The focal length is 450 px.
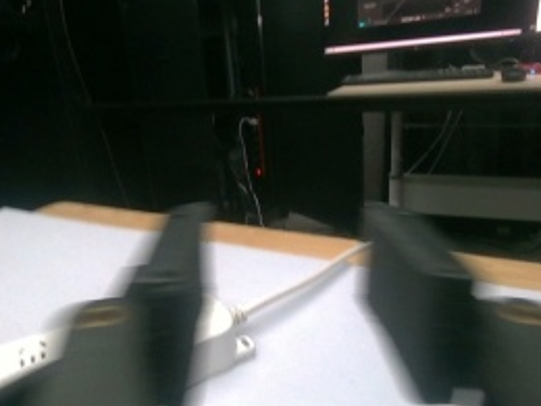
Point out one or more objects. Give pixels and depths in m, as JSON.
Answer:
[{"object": "strip", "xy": [5, 361], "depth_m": 0.279}]

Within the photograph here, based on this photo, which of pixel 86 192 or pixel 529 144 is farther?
pixel 529 144

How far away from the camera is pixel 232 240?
0.583 m

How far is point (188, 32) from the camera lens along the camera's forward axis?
166.5 cm

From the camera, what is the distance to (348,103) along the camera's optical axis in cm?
114.1

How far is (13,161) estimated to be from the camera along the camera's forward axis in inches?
58.03

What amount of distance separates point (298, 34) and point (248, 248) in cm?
178.2

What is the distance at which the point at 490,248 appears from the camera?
2.007 metres

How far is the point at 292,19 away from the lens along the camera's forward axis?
2095 millimetres

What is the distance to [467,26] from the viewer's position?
153.8 cm

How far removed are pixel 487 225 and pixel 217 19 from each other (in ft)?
4.854

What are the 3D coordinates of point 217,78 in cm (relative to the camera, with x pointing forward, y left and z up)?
(184.5, 22.0, 51.0)

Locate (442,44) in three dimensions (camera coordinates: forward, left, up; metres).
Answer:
(1.584, -0.580, 0.538)

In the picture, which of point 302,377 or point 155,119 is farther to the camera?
point 155,119

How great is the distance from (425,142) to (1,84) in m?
1.737

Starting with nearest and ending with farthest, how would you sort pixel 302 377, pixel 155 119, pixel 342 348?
pixel 302 377 → pixel 342 348 → pixel 155 119

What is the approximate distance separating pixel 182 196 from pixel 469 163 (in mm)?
1290

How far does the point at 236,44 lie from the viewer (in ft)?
7.190
